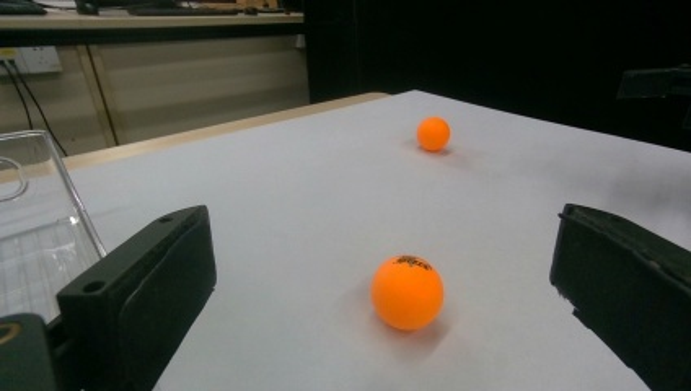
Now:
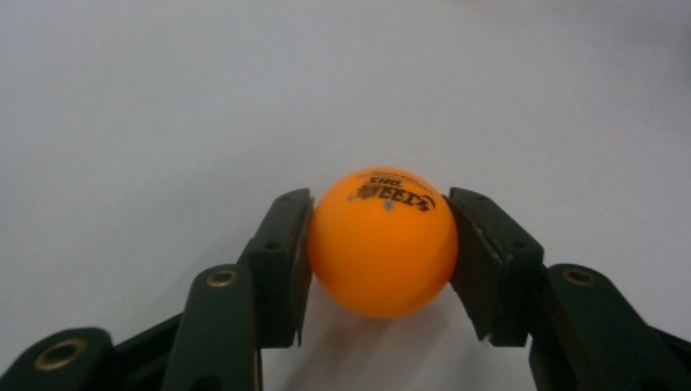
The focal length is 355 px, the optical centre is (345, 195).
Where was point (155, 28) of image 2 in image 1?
[271, 183]
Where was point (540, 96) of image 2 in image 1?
[514, 222]
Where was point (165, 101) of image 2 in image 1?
[282, 221]
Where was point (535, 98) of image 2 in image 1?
[510, 222]
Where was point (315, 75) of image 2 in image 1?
[369, 209]
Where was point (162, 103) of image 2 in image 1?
[280, 222]
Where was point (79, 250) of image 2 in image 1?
[245, 292]
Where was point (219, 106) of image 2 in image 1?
[313, 224]
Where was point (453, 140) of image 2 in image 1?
[457, 245]
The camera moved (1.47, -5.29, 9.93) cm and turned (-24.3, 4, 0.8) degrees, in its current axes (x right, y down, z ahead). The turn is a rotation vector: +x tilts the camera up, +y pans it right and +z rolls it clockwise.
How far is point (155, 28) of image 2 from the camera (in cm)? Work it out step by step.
In image 1: (271, 183)
Lens distortion: small
Corrected for the turn = (271, 183) rotated by (24.3, -4, -0.8) degrees = (233, 20)
Shift in x = 233 − 155 = 78 px
Pixels from centre = 233 − 345 = -112 px
Depth = (focal length × move right − pixels from centre × move ahead) / shift = (355 × 1.47 − (-112) × 9.93) / 78 = (521.85 − (-1112.16)) / 78 = 1634.01 / 78 = 20.9 cm
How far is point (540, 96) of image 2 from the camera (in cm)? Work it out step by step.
In image 1: (514, 222)
Lens distortion: small
Corrected for the turn = (514, 222) rotated by (24.3, -4, -0.8) degrees = (493, 65)
Shift in x = 493 − 540 = -47 px
Pixels from centre = 493 − 345 = 148 px
Depth = (focal length × move right − pixels from centre × move ahead) / shift = (355 × 1.47 − 148 × 9.93) / (-47) = (521.85 − 1469.64) / (-47) = -947.79 / (-47) = 20.2 cm
